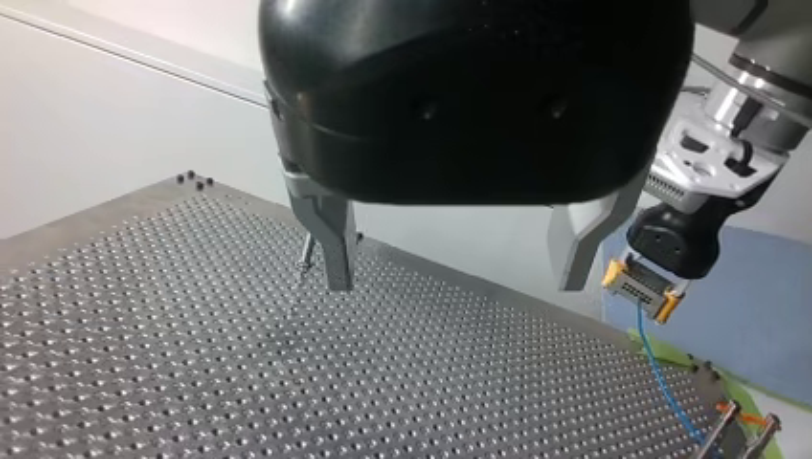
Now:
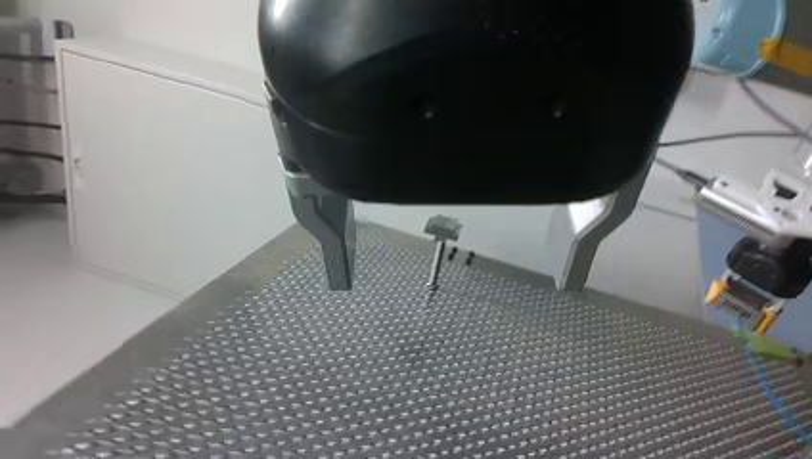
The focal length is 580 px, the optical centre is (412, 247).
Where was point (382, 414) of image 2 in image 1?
[200, 399]
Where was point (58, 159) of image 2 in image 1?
out of view
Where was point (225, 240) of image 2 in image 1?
hidden
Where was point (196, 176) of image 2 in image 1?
[71, 144]
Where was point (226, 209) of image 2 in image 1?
[104, 183]
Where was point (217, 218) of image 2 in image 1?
[93, 194]
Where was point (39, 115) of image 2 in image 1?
out of view
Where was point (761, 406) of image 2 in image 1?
[652, 411]
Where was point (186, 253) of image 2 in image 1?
hidden
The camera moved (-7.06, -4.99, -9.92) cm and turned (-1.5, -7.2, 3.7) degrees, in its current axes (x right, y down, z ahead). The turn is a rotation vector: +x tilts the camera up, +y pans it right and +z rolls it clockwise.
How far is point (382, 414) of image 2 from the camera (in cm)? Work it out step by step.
Same point in image 1: (200, 399)
Lens distortion: small
Without the rotation = (200, 399) rotated by (1.5, 7.2, -3.7) degrees = (290, 388)
Disparity in x = 290 - 382 = -92 px
Pixels from centre = 290 - 412 = -122 px
Depth = (focal length · move right - pixels from centre · move ahead) / disparity = (580 · (-7.06) - (-122) · (-9.92)) / (-92) = (-4094.8 - 1210.24) / (-92) = -5305.04 / (-92) = 57.7 cm
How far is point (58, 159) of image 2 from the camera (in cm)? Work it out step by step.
Same point in image 1: out of view, so can't triangulate
Depth by eye ≈ 202.6 cm
